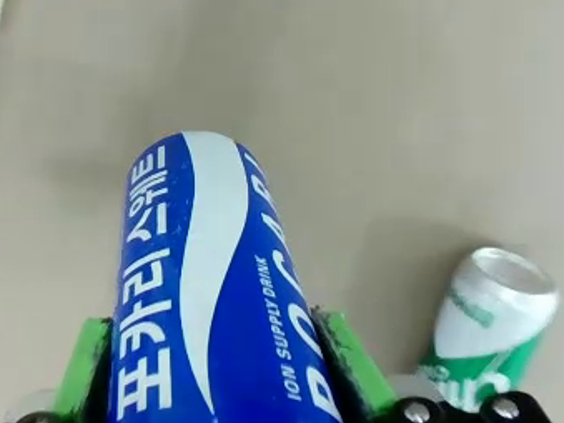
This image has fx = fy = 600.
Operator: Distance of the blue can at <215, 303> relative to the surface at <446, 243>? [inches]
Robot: 7.6 in.
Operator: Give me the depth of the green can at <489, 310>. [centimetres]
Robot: 25.7 cm.
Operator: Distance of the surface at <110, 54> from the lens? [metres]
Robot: 0.229 m.
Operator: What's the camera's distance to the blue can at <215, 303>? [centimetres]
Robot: 12.3 cm.
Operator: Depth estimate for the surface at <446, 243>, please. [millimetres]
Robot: 290 mm.
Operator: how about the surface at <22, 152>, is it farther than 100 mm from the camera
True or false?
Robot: True.
